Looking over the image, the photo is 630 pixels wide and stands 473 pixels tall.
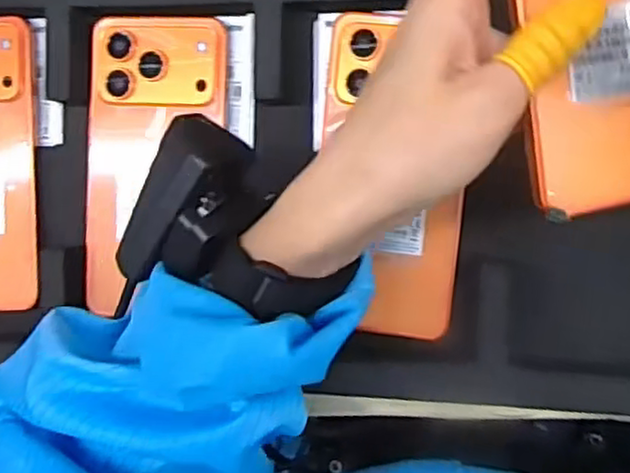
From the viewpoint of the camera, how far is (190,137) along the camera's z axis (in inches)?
10.30

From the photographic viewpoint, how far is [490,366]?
0.32 m

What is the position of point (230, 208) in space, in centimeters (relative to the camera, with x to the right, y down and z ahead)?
(-3.2, -1.1, 26.1)

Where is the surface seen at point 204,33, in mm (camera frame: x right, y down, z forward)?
(-58, -110, 356)

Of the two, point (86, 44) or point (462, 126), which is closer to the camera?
point (462, 126)

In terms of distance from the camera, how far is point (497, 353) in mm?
322

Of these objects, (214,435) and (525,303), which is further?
(525,303)

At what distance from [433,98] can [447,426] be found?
0.23 metres

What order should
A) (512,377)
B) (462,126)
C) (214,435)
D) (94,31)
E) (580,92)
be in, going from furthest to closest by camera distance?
(94,31)
(512,377)
(214,435)
(580,92)
(462,126)

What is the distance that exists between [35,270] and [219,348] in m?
0.20

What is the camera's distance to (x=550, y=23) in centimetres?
22.1

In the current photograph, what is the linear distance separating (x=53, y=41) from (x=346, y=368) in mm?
233

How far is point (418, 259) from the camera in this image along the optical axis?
0.34 meters

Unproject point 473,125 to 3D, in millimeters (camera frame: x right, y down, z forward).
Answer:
(54, -38, 220)

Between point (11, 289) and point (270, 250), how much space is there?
201 millimetres

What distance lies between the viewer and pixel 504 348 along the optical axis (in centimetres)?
32.1

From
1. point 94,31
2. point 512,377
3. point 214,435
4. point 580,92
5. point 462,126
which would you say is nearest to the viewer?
point 462,126

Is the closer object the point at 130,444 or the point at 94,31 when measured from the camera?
the point at 130,444

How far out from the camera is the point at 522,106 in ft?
0.73

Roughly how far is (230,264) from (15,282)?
18.3cm

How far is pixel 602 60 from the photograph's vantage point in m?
0.24

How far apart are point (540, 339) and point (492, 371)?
2.8cm

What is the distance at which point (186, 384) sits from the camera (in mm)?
244
